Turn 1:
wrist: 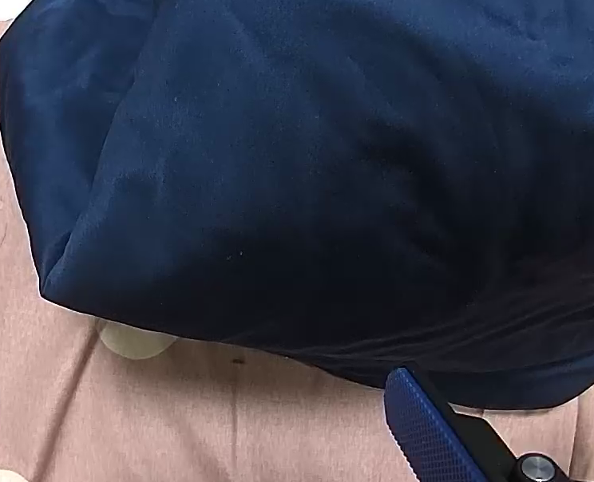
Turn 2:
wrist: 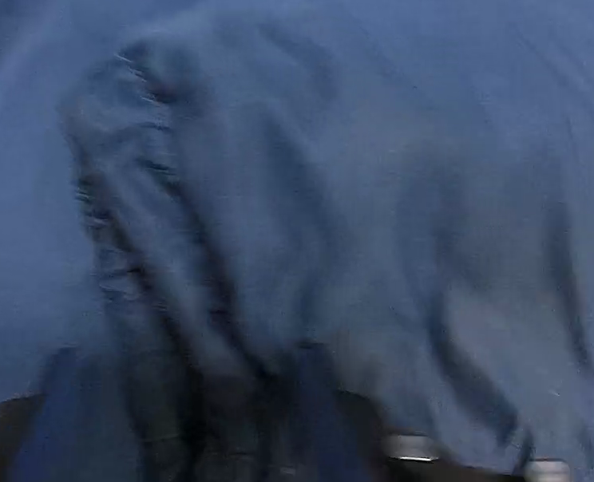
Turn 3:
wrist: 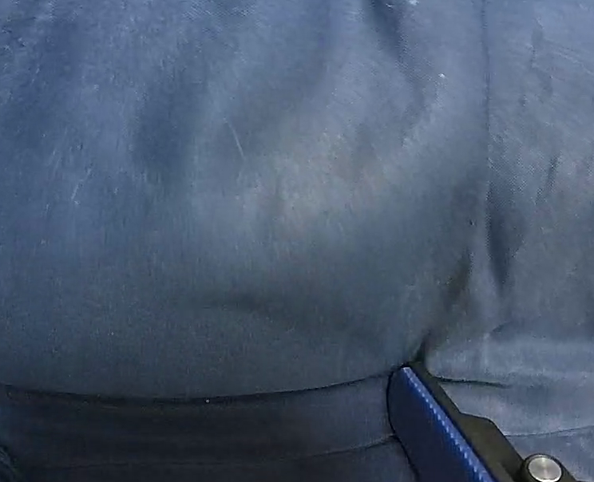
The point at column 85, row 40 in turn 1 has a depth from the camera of 30.5 centimetres.
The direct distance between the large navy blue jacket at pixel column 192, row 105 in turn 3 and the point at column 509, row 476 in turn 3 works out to 10.0 centimetres.
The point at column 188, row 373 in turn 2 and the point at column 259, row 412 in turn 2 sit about 2.0 centimetres from each other.
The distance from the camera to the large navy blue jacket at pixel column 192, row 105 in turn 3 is 10.4 centimetres.
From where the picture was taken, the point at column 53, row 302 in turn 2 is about 11.1 centimetres away.
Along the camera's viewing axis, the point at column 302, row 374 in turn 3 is 10.7 centimetres out.
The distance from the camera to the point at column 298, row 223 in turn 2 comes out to 12.0 centimetres.
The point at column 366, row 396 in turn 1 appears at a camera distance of 34.0 centimetres.
